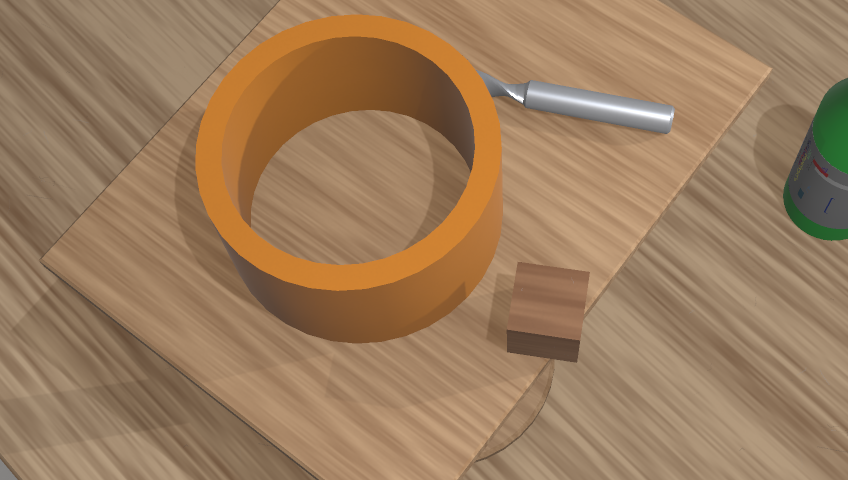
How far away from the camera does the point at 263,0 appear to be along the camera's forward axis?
0.735 meters

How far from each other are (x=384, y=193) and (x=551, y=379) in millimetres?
219

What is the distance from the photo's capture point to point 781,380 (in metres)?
0.636

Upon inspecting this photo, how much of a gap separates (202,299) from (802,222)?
341 millimetres

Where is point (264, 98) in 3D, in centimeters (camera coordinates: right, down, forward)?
(-5.0, -4.5, 42.5)

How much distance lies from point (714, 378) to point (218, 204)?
0.322 meters

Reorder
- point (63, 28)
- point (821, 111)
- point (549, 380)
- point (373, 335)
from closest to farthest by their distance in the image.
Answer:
point (373, 335) → point (821, 111) → point (549, 380) → point (63, 28)

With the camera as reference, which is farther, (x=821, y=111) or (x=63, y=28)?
(x=63, y=28)

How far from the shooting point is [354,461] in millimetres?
412

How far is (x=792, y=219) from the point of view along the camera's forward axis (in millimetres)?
665

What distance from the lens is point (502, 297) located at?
1.410 feet

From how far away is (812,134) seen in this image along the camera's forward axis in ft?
1.985

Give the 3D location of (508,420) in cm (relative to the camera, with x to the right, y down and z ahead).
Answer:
(4.0, 8.4, 62.8)

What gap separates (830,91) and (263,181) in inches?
10.94

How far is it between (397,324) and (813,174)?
0.282 metres

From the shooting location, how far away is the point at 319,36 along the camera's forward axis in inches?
16.36

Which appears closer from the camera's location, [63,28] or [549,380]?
[549,380]

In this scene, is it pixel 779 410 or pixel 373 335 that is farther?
pixel 779 410

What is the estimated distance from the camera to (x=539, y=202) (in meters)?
0.442

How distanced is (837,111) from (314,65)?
26.3 cm

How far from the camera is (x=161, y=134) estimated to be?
46.0 cm

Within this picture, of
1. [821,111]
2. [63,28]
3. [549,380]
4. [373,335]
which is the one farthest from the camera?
[63,28]

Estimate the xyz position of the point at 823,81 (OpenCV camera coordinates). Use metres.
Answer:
(0.207, -0.082, 0.695)
